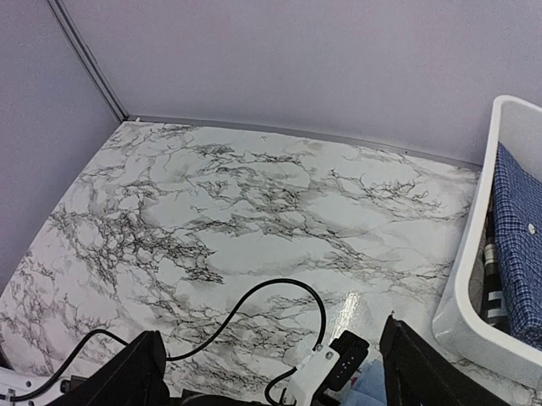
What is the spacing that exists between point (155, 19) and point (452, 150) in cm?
63.5

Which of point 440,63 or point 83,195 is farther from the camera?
point 83,195

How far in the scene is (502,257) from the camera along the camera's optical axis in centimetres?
21.2

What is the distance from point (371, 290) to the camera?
36.3cm

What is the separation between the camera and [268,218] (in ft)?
1.544

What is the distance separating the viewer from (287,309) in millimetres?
375

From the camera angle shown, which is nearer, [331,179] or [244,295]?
[244,295]

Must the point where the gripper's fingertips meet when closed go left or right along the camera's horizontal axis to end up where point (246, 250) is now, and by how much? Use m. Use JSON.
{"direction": "left", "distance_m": 0.029}

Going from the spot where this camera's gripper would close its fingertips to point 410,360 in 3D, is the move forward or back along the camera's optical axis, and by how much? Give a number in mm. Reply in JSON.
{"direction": "back", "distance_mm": 22}

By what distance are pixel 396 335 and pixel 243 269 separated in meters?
0.355

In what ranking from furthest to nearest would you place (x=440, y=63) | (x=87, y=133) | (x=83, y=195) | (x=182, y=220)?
(x=87, y=133)
(x=83, y=195)
(x=182, y=220)
(x=440, y=63)

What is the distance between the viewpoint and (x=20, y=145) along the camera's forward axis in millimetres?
552

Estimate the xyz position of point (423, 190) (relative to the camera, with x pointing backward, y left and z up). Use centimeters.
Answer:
(-43.4, -26.2, 1.7)

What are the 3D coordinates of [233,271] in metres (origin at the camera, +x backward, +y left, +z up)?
(-0.428, 0.046, -0.105)

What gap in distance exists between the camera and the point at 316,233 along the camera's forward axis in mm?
435

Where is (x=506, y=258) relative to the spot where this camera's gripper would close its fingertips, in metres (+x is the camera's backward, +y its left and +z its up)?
(-0.111, -0.227, -0.002)

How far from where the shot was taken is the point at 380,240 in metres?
0.403

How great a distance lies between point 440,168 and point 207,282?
0.438m

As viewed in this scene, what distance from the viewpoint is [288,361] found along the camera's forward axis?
1.089 feet

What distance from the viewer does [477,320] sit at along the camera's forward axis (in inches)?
6.56

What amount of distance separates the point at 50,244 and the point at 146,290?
1.104ft

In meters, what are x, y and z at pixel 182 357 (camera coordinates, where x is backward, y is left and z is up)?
(-0.360, 0.115, -0.220)

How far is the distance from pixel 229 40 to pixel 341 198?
346 mm

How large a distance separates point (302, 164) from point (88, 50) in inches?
26.55

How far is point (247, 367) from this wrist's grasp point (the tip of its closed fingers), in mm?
295

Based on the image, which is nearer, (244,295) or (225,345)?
(225,345)

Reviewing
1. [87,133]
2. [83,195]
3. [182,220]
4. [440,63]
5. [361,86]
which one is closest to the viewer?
[440,63]
